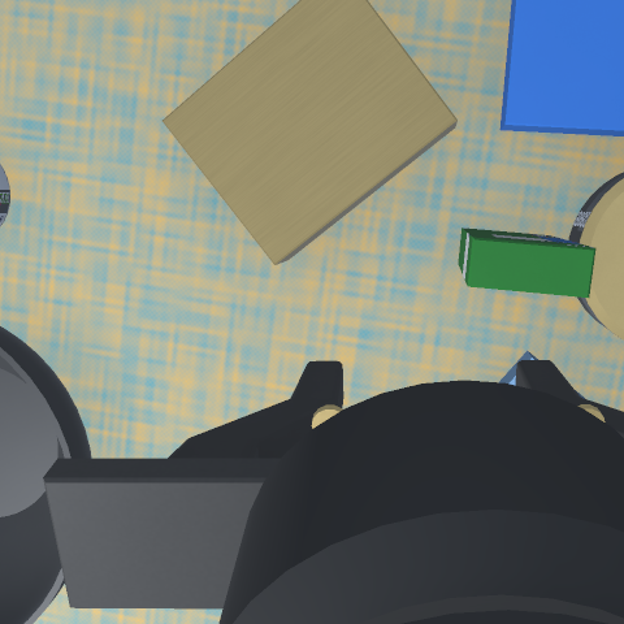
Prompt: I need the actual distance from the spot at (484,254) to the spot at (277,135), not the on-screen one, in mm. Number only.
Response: 120

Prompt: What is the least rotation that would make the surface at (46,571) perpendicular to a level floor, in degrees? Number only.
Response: 32

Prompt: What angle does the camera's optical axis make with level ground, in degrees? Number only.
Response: 77

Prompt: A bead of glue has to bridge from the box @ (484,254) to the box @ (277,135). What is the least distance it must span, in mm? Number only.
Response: 40

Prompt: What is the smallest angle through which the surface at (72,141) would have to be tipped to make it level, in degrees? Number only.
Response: 0

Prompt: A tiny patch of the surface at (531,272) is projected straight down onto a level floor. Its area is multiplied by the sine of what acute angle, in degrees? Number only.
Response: 90

